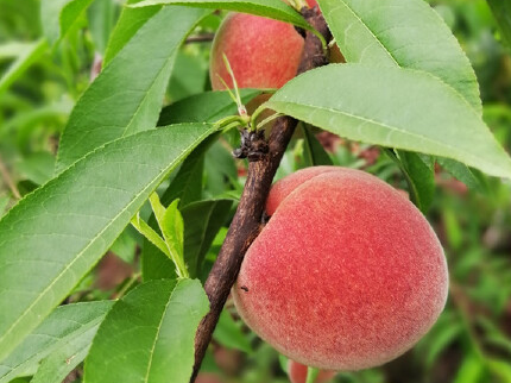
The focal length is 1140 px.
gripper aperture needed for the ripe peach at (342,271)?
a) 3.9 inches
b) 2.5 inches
b
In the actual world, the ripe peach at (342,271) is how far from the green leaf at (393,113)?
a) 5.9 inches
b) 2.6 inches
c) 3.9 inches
b
